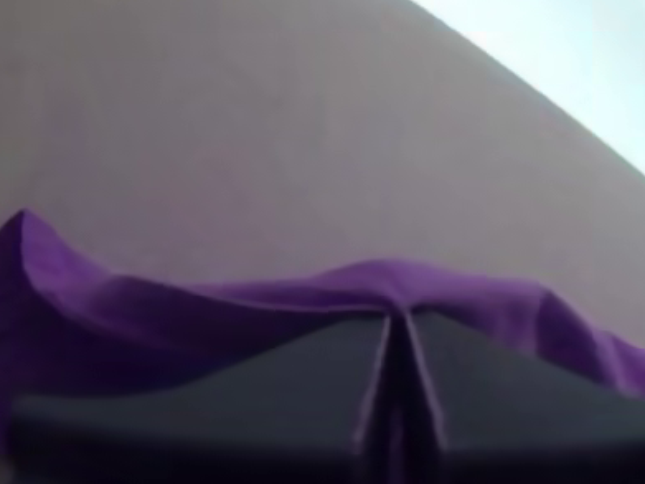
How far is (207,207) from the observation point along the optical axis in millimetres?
290

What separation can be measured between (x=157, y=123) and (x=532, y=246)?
11.51 inches

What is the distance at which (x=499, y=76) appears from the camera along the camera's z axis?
0.441m

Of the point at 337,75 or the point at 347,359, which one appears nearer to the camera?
the point at 347,359

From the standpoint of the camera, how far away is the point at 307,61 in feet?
1.112

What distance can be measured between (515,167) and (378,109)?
0.447 ft

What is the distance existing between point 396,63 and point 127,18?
0.617 feet

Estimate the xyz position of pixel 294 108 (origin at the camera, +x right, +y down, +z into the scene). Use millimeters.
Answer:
(-17, -78, 329)

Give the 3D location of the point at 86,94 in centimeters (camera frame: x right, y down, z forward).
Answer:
(-12.1, -7.0, 26.3)

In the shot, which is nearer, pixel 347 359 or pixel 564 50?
pixel 347 359

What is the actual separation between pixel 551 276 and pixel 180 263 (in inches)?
11.62

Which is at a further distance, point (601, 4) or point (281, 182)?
point (601, 4)

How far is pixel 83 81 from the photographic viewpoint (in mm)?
263

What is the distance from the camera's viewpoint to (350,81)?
1.167ft

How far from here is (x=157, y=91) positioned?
0.932 ft

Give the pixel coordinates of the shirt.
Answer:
(119, 334)

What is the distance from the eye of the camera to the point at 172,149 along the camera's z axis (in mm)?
284

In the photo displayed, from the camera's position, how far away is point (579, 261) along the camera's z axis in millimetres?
455
